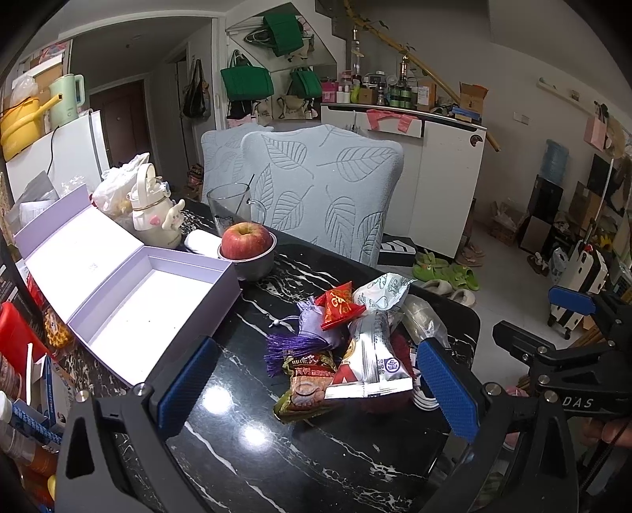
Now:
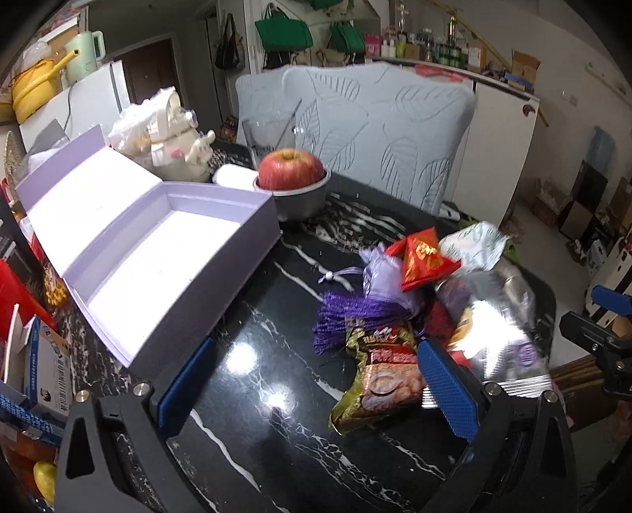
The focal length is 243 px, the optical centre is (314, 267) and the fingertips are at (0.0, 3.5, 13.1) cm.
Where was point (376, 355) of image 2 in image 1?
[299, 371]
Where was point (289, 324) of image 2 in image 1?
[249, 358]
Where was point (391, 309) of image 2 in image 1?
[313, 342]
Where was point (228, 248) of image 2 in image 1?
[202, 306]
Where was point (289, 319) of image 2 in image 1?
[249, 354]
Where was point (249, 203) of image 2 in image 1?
[215, 268]
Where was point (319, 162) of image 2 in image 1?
[268, 232]
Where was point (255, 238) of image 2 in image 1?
[221, 297]
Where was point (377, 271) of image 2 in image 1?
[306, 317]
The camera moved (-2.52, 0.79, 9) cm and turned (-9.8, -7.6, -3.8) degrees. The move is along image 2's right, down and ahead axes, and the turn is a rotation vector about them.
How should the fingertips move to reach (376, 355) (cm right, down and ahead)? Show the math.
In image 1: (299, 371)
Lens distortion: too large to triangulate
Depth by eye ≈ 12.6 cm
Right of the camera ≈ 3.4 cm
Down from the camera ≈ 4.9 cm
Offset = (right, down, depth) - fingertips = (3.4, 4.9, 12.6) - (0.0, 3.5, 13.1) = (3.4, 1.4, -0.5) cm
Would the fingertips close on that exact spot? maybe
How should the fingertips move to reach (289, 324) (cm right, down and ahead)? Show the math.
In image 1: (249, 358)
Lens distortion: too large to triangulate
Depth by eye ≈ 20.9 cm
Right of the camera ≈ -2.2 cm
Down from the camera ≈ 5.1 cm
Offset = (right, down, depth) - fingertips = (-2.2, 5.1, 20.9) - (0.0, 3.5, 13.1) = (-2.2, 1.6, 7.8) cm
Would the fingertips close on that exact spot? no
